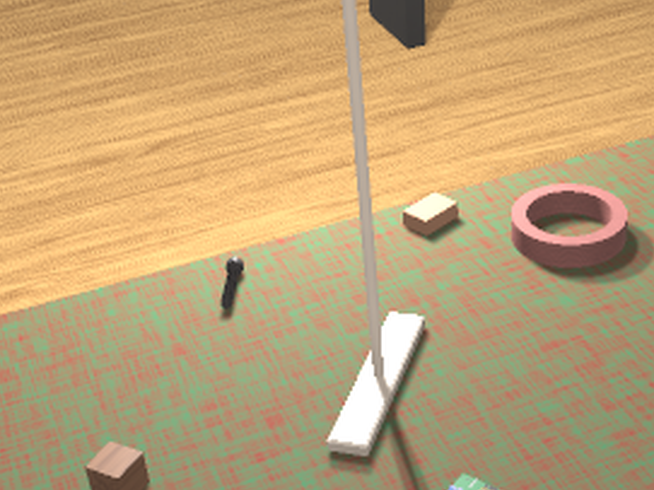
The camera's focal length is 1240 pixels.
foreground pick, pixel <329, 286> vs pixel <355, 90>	Pixel <355, 90>.
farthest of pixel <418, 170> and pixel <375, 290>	Pixel <418, 170>.
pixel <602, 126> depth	263.6 cm.
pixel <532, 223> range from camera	112.6 cm.
